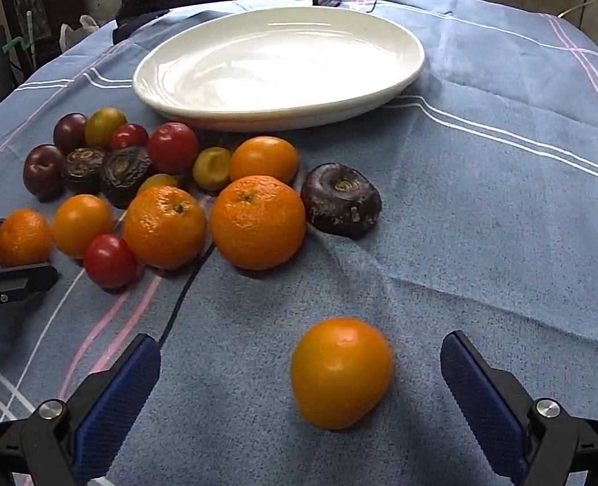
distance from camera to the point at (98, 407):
6.9 cm.
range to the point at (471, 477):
10.2 cm.
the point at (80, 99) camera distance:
32.0 cm.
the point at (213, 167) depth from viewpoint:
19.5 cm.
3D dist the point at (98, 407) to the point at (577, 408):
18.4 cm.
